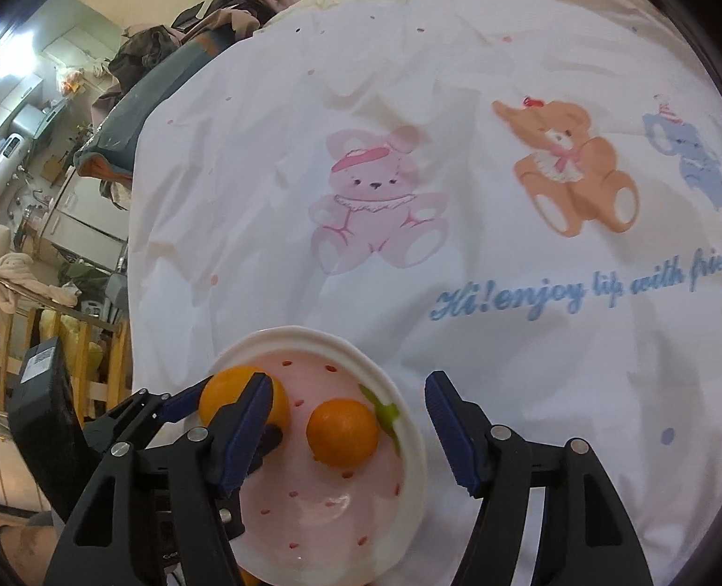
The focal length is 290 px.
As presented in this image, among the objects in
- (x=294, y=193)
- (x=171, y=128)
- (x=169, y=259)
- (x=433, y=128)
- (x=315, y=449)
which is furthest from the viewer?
(x=171, y=128)

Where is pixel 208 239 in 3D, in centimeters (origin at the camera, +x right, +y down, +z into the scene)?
(-16.4, -5.9, 27.9)

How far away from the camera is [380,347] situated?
0.18 meters

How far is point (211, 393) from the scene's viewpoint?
0.16 metres

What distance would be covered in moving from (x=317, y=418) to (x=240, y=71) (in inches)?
22.79

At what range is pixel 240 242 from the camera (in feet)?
0.84

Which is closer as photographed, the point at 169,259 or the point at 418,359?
the point at 418,359

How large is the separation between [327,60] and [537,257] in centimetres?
37.2

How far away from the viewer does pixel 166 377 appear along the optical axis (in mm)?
238

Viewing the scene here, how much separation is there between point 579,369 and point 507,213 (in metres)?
0.10

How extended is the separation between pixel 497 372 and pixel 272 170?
0.27 meters

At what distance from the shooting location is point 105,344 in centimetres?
133.6

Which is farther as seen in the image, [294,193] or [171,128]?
[171,128]

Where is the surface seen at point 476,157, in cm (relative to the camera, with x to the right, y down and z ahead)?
(8.4, -9.8, 18.0)

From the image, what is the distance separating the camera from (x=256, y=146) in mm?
298

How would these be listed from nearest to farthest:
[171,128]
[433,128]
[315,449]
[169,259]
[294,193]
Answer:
[315,449], [433,128], [294,193], [169,259], [171,128]

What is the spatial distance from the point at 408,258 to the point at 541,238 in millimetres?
90

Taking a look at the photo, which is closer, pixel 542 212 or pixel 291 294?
pixel 542 212

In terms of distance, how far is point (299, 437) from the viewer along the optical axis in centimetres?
18.7

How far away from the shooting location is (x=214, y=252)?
0.27 m

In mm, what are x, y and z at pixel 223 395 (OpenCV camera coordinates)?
(-86, 64, 159)

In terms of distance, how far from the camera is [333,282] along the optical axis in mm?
212
